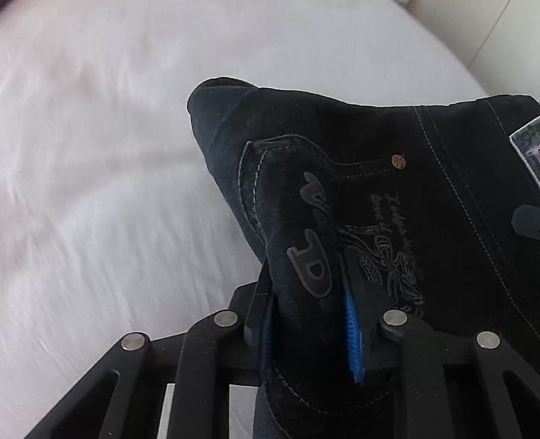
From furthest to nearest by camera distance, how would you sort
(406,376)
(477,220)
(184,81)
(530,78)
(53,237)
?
(530,78) > (184,81) > (53,237) > (477,220) > (406,376)

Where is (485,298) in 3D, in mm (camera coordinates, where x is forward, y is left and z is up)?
(143, -121, -50)

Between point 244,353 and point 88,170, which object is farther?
point 88,170

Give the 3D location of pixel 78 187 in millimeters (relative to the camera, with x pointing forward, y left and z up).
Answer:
(261, 189, 25)

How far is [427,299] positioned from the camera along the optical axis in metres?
0.146

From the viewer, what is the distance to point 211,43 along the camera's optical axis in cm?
38.7

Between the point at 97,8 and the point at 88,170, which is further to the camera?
the point at 97,8

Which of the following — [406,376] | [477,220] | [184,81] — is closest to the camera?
[406,376]

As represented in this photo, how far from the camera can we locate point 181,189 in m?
0.266

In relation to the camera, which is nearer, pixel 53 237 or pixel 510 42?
pixel 53 237

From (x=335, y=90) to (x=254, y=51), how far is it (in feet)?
0.424

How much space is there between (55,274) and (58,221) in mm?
52

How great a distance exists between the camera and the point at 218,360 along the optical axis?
0.231 feet

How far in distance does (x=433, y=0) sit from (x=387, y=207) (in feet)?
6.271

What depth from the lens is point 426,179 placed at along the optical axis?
0.178m

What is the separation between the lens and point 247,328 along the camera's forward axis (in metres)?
0.083

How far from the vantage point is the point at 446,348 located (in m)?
0.067

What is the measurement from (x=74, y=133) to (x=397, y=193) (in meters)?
0.322

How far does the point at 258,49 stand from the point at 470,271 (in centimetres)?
39.1

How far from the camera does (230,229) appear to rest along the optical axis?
0.825 ft

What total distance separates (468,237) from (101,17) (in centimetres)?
59.9

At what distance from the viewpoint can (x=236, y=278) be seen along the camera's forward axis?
0.235 m

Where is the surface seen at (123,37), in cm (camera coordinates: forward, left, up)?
(36.9, 23.1, 25.9)
